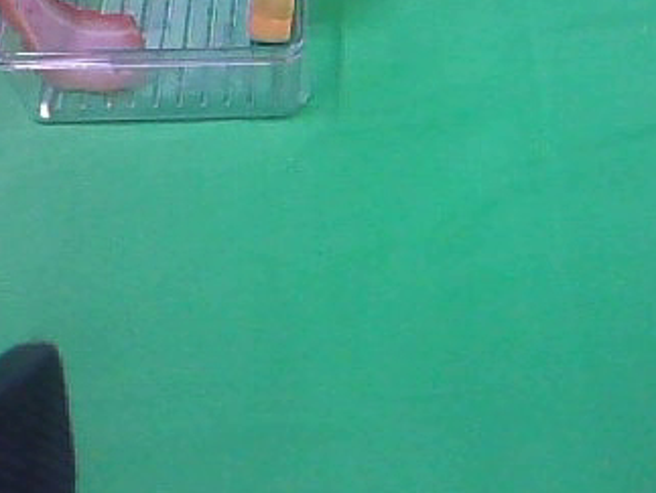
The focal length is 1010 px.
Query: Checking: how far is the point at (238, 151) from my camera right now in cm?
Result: 44.2 centimeters
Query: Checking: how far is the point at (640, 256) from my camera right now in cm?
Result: 40.6 centimeters
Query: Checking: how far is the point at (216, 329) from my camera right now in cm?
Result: 39.5 centimeters
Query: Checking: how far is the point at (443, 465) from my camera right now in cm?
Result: 36.2 centimeters
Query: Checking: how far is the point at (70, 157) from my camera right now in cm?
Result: 44.3 centimeters
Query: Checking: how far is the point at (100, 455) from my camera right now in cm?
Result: 37.0 centimeters
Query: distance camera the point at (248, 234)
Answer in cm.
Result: 41.8 centimeters
